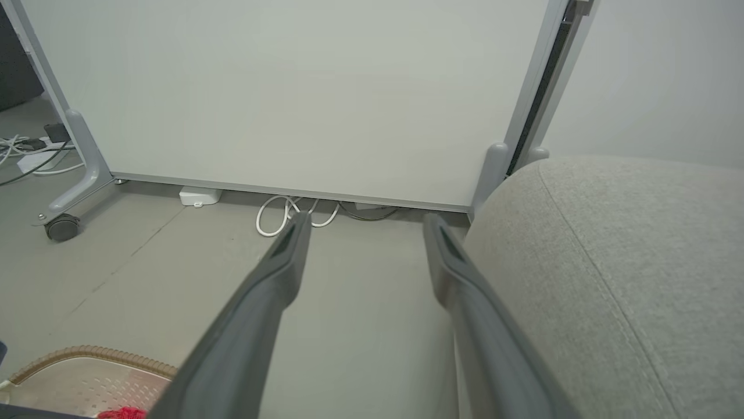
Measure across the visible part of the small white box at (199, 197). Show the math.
Real span ≈ 9.9 cm
Opposite edges: (179, 195), (219, 199)
Span in pixels = sqrt((219 - 179)^2 + (199 - 195)^2) = 40 px
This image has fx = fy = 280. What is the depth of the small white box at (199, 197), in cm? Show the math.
Depth = focal length * real span / span in pixels = 280 * 9.9 / 40 = 69.3 cm
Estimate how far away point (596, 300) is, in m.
0.17
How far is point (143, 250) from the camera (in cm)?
61.3
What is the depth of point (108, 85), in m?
0.58
